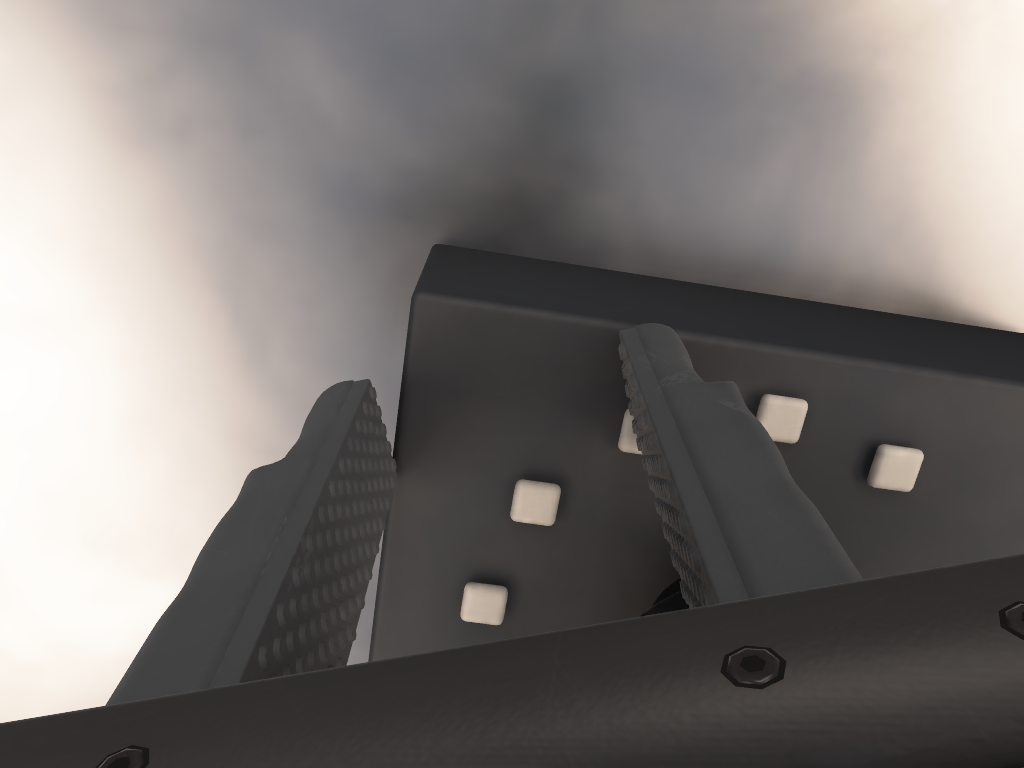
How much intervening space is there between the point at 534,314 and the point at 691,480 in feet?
0.233

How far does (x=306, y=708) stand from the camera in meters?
0.072

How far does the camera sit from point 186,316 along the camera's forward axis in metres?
0.231

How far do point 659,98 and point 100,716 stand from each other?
0.182 m

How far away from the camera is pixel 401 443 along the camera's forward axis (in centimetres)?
18.9

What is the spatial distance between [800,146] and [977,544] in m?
0.102

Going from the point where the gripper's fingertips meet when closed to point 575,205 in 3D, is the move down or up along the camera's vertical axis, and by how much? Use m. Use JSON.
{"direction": "up", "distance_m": 0.050}

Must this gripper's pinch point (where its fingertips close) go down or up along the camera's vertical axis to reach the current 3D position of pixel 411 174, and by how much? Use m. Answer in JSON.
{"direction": "up", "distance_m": 0.057}

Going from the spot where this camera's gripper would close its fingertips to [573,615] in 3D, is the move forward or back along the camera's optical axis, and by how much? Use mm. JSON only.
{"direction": "forward", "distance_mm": 19}

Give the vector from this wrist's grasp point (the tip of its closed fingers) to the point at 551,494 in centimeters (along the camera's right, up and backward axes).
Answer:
(1.0, -1.9, -0.4)

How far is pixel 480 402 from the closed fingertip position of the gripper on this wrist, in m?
0.005

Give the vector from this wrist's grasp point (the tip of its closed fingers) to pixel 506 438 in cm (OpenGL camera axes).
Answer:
(0.0, -0.7, -0.3)

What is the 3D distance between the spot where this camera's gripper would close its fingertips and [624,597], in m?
0.056

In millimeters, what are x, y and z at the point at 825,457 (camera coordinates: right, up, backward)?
(68, -16, -191)

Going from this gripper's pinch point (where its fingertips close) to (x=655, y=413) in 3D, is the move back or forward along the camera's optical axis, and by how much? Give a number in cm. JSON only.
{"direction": "back", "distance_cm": 4.8}

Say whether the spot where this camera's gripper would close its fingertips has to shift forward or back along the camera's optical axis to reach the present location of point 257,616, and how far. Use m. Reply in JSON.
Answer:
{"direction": "back", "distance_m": 0.079}

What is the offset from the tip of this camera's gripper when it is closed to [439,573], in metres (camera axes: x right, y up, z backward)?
(-0.015, -0.039, -0.015)

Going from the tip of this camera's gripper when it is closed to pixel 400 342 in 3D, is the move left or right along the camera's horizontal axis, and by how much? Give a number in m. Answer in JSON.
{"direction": "left", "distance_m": 0.028}

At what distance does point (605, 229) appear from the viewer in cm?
22.3

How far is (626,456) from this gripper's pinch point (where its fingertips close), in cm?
2.9
